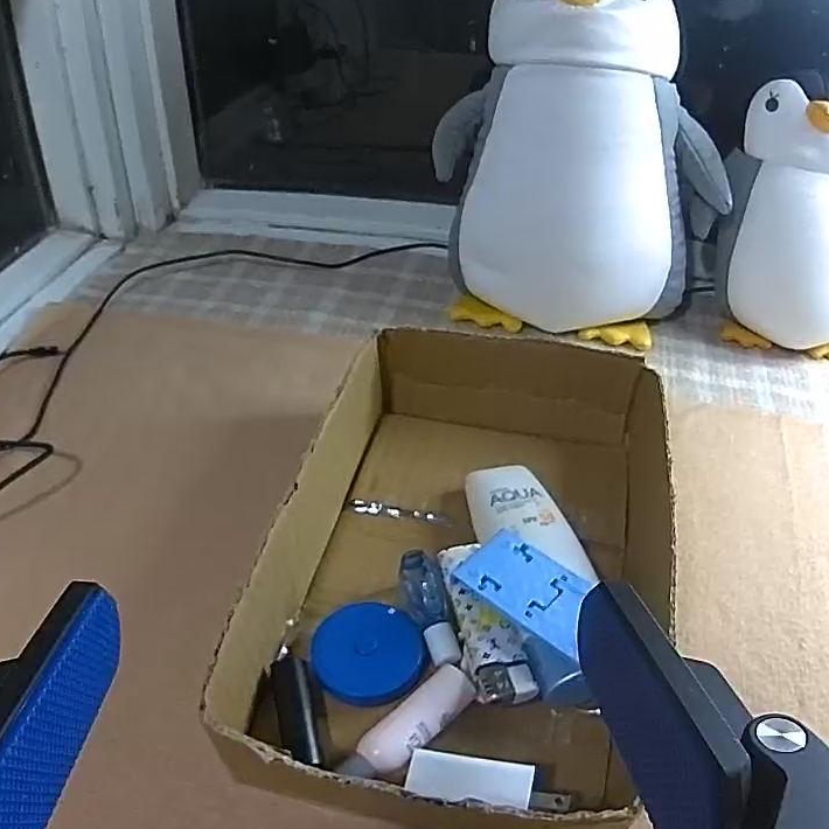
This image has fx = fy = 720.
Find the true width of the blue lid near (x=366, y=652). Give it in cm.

5.0 cm

